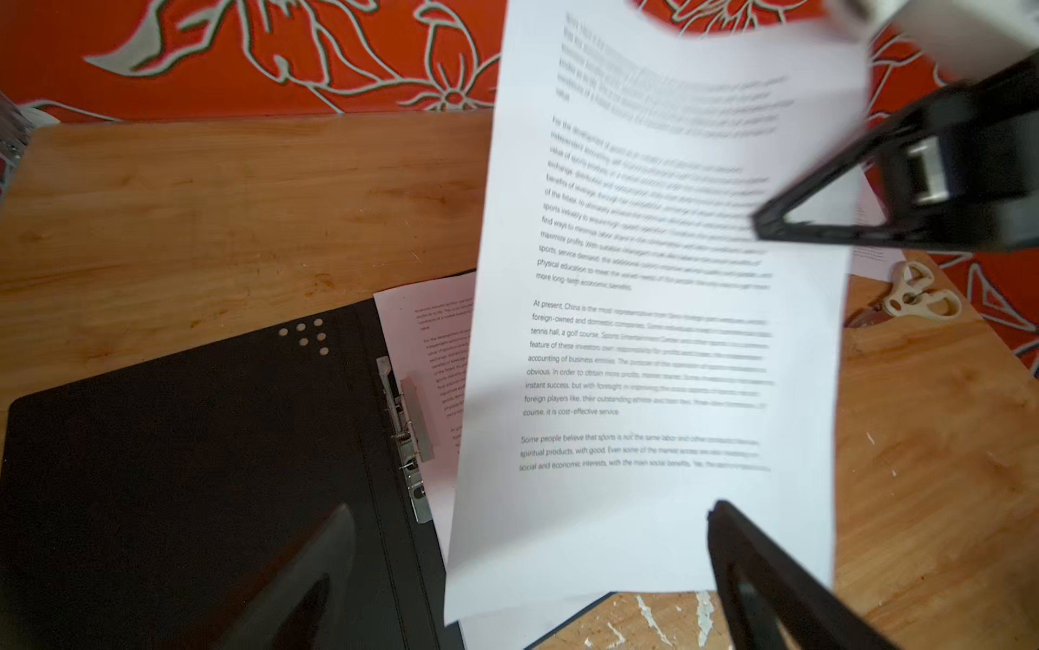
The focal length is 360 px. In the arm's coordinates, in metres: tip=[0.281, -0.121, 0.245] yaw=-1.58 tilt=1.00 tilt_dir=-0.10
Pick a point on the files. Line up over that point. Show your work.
Files: at (647, 337)
Where the gripper would land: (481, 537)
Error right in the picture ≈ 0.078 m
Error up in the picture ≈ 0.088 m
Picture right, in the arm's axes = (cos(yaw), sin(yaw)) = (cos(-1.58), sin(-1.58)) = (-0.009, -1.000)
Picture up, in the arm's axes = (-sin(yaw), cos(yaw)) = (1.000, -0.009)
Move = error right × picture right + error up × picture up = 0.078 × (-0.009, -1.000) + 0.088 × (1.000, -0.009) = (0.087, -0.079) m
New position = tip + move = (0.281, -0.121) + (0.087, -0.079) = (0.368, -0.200) m
Length of the move = √(0.087² + (-0.079)²) = 0.118 m
Already lined up (within 0.02 m)? 0.118 ≥ 0.02, so no
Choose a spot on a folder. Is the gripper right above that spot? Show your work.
Folder: at (168, 450)
Where the gripper would land: (481, 537)
Error right in the picture ≈ -0.249 m
Error up in the picture ≈ 0.058 m
Picture right, in the arm's axes = (cos(yaw), sin(yaw)) = (cos(-1.58), sin(-1.58)) = (-0.009, -1.000)
Picture up, in the arm's axes = (-sin(yaw), cos(yaw)) = (1.000, -0.009)
Move = error right × picture right + error up × picture up = -0.249 × (-0.009, -1.000) + 0.058 × (1.000, -0.009) = (0.060, 0.248) m
New position = tip + move = (0.281, -0.121) + (0.060, 0.248) = (0.341, 0.127) m
Length of the move = √(0.060² + 0.248²) = 0.255 m
Lined up (within 0.02 m)? 0.255 ≥ 0.02, so no
